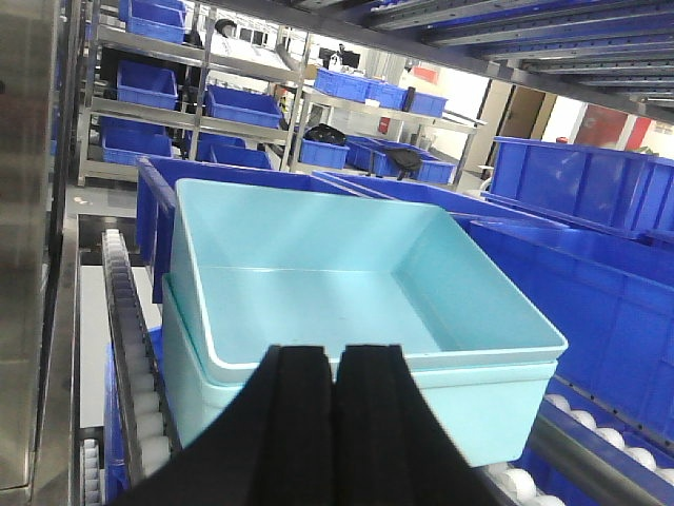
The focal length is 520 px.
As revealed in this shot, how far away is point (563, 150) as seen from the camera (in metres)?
1.089

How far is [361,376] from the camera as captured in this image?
0.107 meters

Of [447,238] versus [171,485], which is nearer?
[171,485]

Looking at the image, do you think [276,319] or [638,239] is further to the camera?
[638,239]

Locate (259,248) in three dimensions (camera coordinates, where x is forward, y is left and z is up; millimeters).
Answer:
(579, 73, -20)

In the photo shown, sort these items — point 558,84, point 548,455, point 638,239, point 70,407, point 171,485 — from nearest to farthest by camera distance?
point 171,485, point 70,407, point 548,455, point 638,239, point 558,84

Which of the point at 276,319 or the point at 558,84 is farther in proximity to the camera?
the point at 558,84

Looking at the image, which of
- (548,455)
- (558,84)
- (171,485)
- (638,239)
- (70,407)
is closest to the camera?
(171,485)

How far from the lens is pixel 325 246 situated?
611mm

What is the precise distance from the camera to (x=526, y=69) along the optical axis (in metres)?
1.282

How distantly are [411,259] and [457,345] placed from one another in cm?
14.5

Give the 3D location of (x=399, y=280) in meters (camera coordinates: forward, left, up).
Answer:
(0.651, -0.093, -0.064)

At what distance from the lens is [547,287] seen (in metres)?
0.711

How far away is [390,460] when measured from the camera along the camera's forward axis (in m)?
0.083

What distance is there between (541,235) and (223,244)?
58.0 cm

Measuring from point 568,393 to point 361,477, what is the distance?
72.4cm

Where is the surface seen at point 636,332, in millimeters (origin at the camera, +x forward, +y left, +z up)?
(631, -374, -123)

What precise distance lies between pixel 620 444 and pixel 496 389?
0.817 ft

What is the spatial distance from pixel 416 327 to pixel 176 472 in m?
0.521

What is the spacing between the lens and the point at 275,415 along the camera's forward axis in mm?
97

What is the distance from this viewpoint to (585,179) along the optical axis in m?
1.057

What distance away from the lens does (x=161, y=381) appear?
1.663ft

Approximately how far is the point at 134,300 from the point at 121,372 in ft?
0.394
